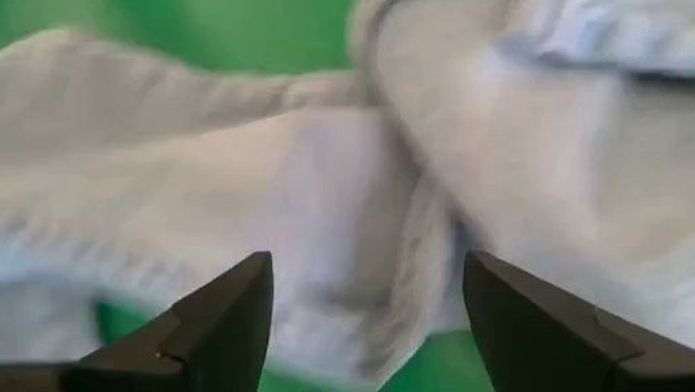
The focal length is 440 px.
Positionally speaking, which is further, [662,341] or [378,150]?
[378,150]

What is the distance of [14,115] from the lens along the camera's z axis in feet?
0.741

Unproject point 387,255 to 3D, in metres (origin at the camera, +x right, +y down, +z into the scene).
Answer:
(0.016, 0.024, 0.182)

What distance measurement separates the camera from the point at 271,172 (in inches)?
7.58

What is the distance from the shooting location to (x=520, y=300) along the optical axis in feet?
0.269

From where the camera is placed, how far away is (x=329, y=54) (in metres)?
0.265

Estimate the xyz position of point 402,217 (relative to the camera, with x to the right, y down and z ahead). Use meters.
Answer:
(0.023, 0.009, 0.186)

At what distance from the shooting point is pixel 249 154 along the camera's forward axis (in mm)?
198

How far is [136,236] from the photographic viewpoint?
191 mm

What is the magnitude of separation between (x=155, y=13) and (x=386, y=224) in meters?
0.232

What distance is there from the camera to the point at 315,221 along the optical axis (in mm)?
187

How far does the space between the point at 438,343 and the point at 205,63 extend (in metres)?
0.211

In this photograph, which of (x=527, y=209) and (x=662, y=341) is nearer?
(x=662, y=341)

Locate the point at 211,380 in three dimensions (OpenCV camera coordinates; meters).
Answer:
(-0.019, 0.026, 0.061)

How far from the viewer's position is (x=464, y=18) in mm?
187

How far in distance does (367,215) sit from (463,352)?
7.1 cm

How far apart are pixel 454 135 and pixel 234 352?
127 mm

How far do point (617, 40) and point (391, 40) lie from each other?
0.309ft

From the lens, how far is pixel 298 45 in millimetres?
270

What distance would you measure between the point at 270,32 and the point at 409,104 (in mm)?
141

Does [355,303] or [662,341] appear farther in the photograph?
[355,303]
